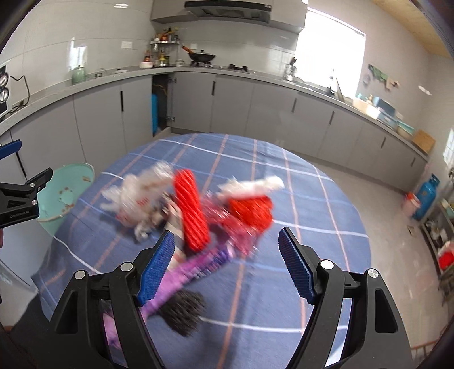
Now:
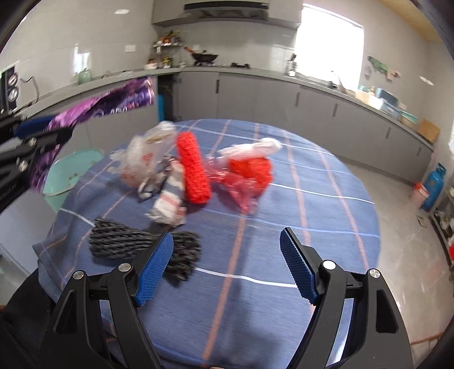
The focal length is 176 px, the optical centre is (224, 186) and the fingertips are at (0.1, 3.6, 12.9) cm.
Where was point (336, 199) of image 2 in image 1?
[333, 235]
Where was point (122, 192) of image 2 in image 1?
[117, 230]
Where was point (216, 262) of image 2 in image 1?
[217, 311]
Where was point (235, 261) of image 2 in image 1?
[235, 310]
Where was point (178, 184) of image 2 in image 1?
[177, 232]
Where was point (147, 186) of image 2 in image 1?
[144, 228]
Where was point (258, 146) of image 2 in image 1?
[259, 186]
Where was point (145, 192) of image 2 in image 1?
[141, 233]
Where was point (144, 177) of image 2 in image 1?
[140, 220]
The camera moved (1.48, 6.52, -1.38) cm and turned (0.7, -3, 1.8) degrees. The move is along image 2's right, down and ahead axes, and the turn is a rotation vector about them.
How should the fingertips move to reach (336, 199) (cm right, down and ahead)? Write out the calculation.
Match in image 1: (333, 235)
Lens distortion: too large to triangulate
Depth ≈ 27.8 cm
Right of the camera ≈ 20.7 cm
Down from the camera ≈ 2.5 cm
From the fingertips = (right, down, depth) - fingertips = (20.7, 2.5, 27.8) - (0.1, 3.6, 12.9) = (20.6, -1.1, 14.9) cm
Between the fingers? no
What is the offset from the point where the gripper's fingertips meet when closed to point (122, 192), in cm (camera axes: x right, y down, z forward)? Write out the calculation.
Match in image 1: (117, 230)
Lens distortion: too large to triangulate
Depth ≈ 24.9 cm
Right of the camera ≈ -16.4 cm
Down from the camera ≈ 1.1 cm
From the fingertips = (right, down, depth) - fingertips = (-16.4, 1.1, 24.9) - (0.1, 3.6, 12.9) = (-16.5, -2.5, 12.0) cm
Between the fingers? no
